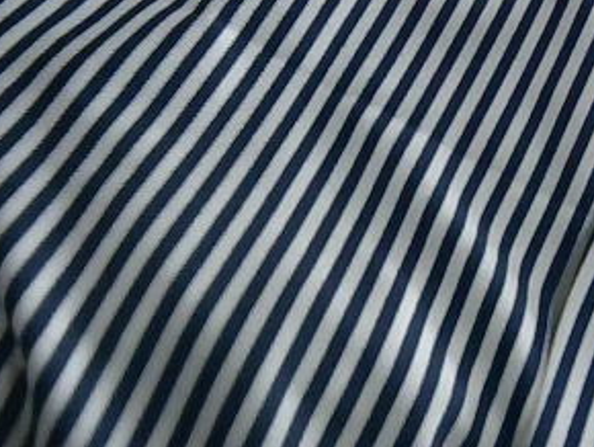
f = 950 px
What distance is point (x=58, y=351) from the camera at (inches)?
7.4 inches

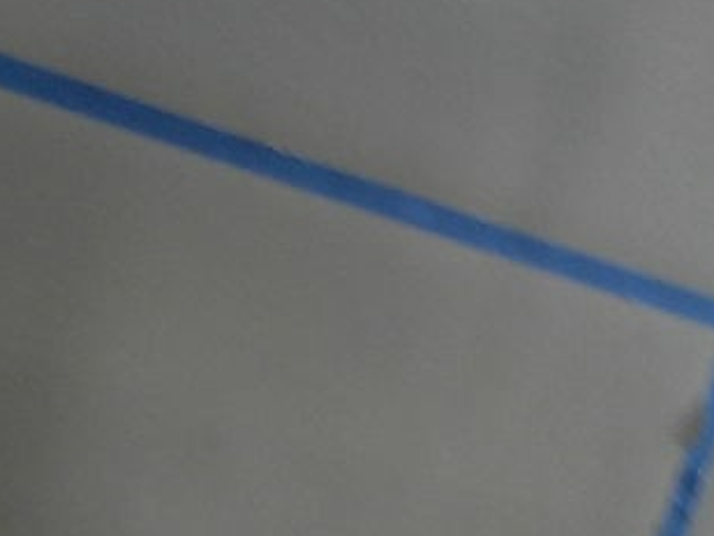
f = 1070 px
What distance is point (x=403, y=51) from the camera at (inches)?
13.4 inches

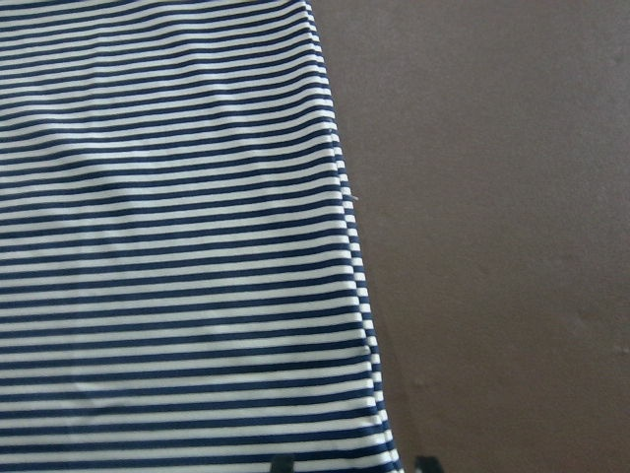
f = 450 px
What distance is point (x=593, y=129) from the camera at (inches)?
7.7 inches

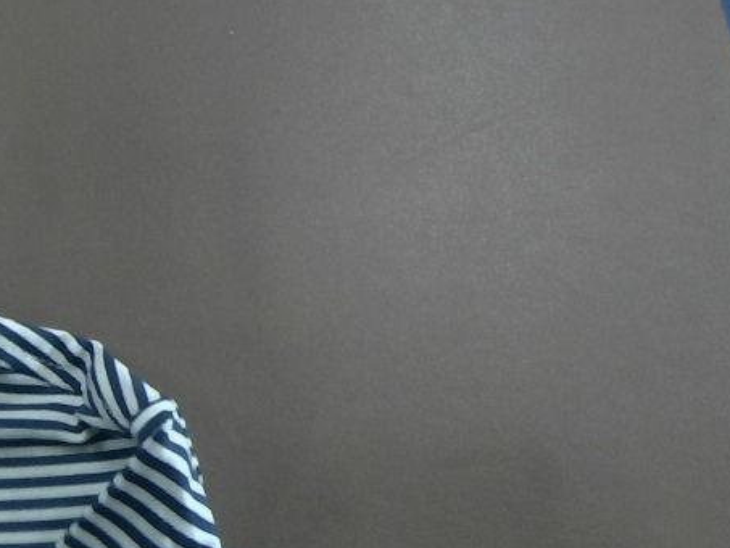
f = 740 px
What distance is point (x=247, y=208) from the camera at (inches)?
10.0 inches

